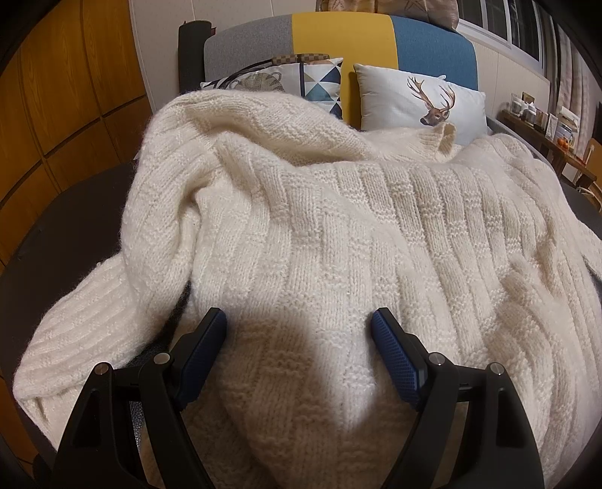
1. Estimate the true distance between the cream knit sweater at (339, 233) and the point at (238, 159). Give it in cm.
8.6 cm
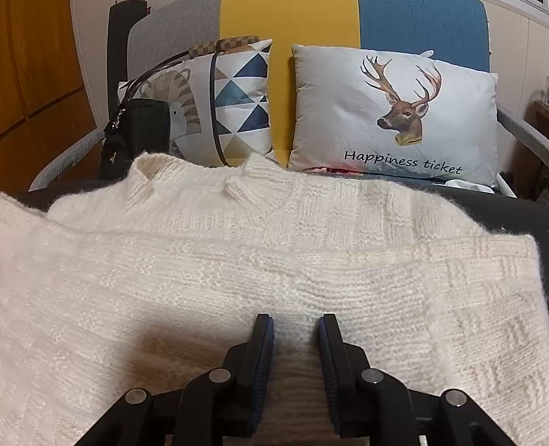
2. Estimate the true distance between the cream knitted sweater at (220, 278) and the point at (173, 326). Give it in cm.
3.5 cm
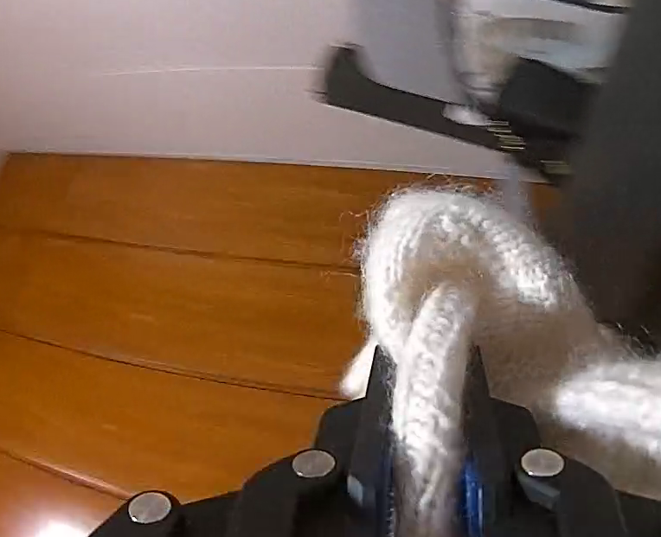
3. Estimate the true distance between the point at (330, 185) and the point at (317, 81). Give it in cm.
38.5 cm
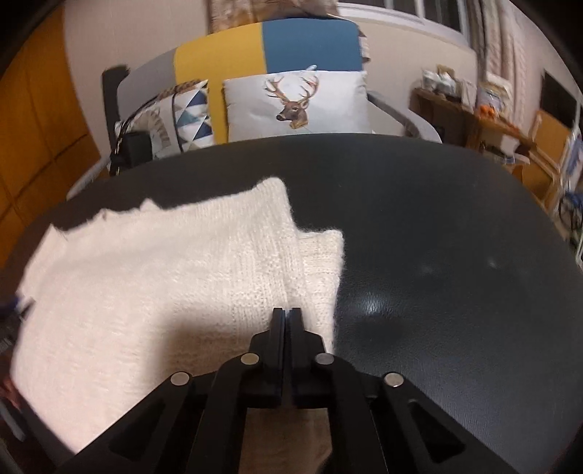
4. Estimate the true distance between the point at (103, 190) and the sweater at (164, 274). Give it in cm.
40.2 cm
